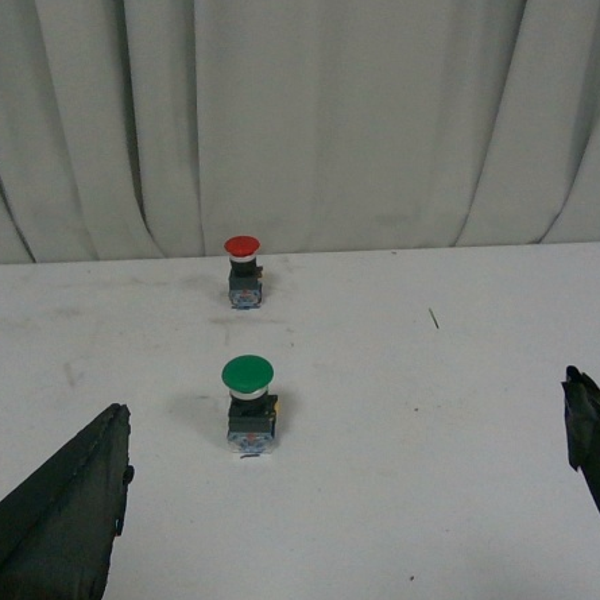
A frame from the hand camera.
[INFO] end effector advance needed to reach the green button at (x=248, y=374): 9 inches.
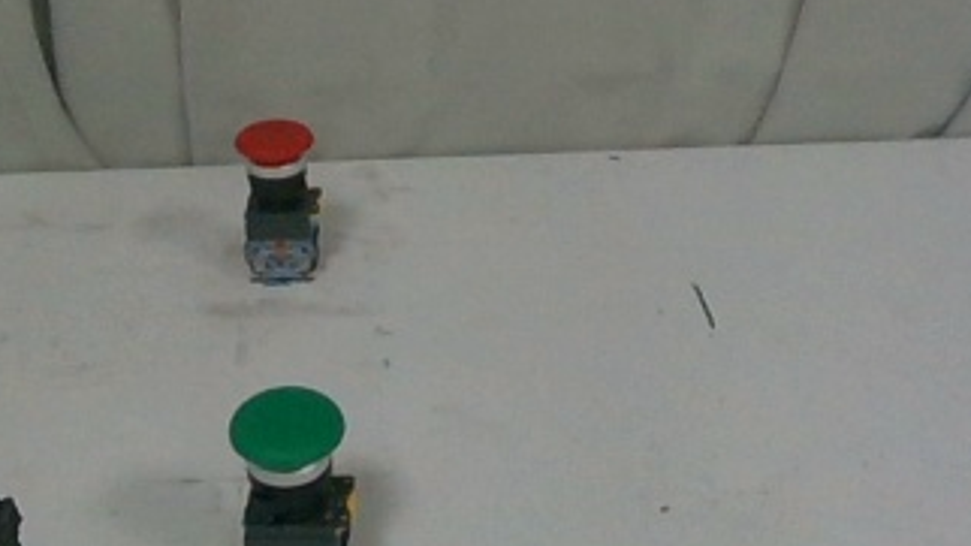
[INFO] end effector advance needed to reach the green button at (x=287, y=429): 9 inches.
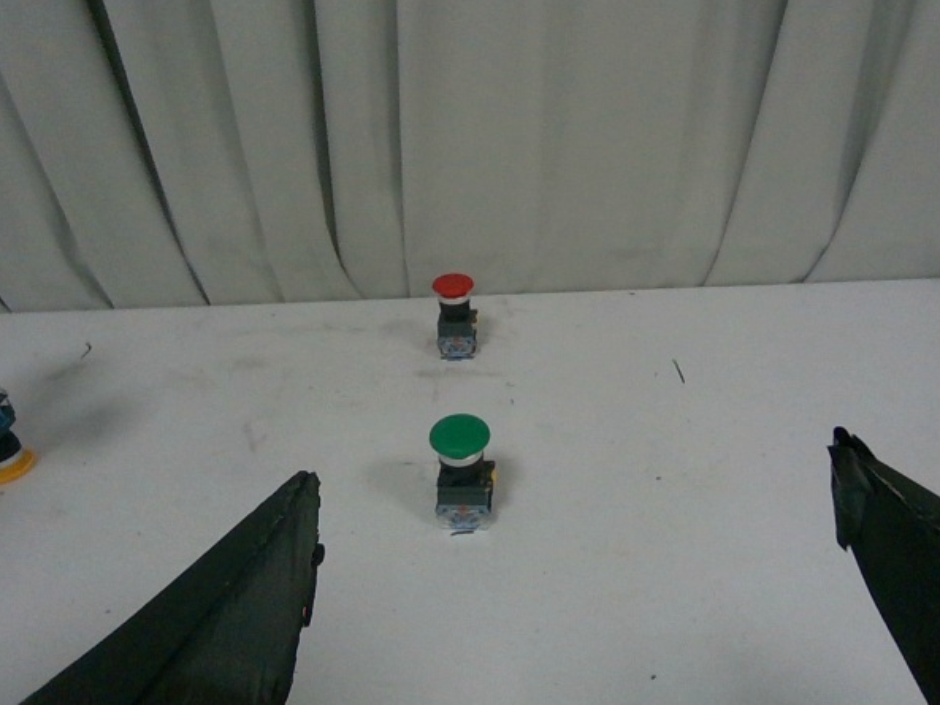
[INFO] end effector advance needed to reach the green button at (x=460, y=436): 9 inches.
